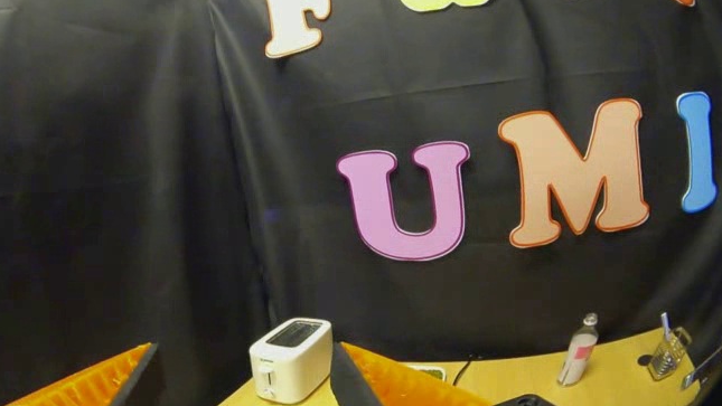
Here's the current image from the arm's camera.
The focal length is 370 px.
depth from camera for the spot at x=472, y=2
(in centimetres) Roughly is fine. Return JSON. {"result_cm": 66}
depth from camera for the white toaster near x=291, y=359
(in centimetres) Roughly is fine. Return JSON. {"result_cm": 65}
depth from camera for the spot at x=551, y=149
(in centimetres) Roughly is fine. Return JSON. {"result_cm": 67}
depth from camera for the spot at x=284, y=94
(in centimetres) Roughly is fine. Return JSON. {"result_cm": 86}
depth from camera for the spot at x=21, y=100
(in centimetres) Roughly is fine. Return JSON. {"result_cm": 34}
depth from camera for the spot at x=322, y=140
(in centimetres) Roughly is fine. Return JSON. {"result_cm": 86}
